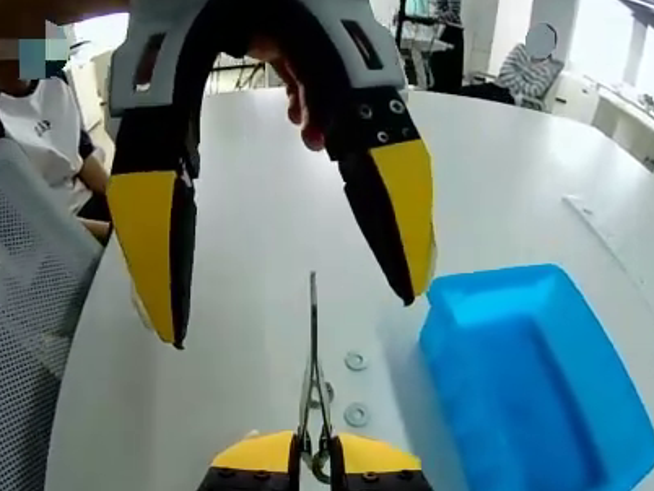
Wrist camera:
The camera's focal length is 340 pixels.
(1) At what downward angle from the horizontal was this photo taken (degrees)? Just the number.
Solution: 41
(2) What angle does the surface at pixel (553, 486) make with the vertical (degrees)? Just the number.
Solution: 90
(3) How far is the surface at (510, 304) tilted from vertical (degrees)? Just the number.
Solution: 9
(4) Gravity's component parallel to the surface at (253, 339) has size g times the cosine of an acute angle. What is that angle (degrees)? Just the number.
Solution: 90
